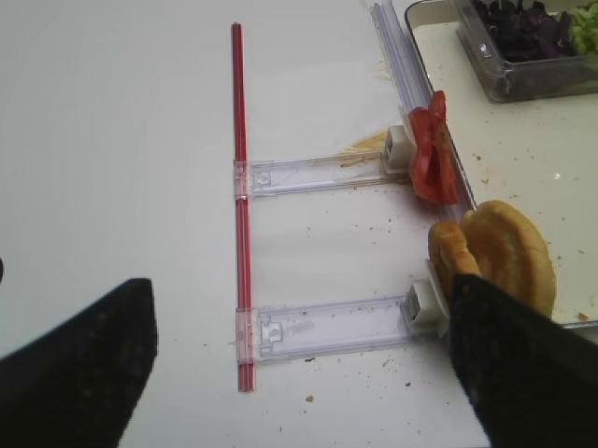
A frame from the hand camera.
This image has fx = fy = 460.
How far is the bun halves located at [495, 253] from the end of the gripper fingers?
Roughly 0.200 m.
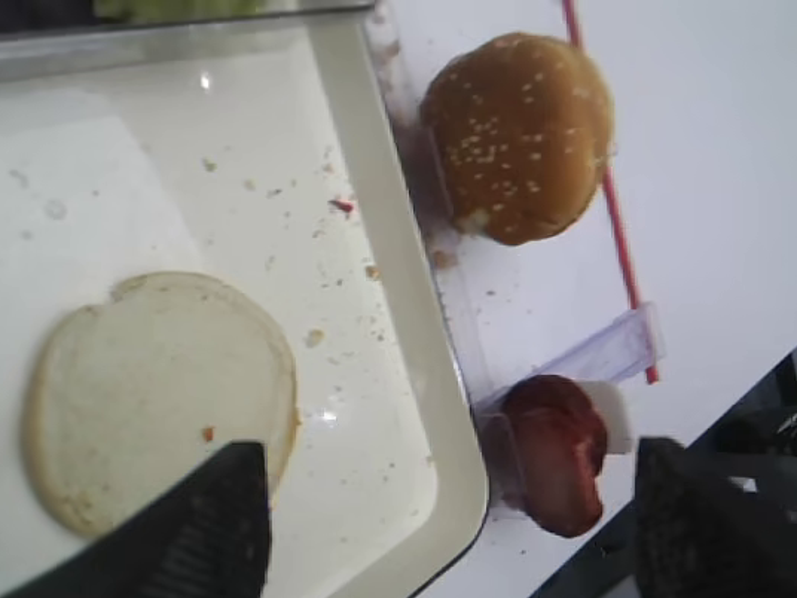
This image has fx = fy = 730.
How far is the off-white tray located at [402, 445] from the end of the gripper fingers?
Roughly 0.209 m.
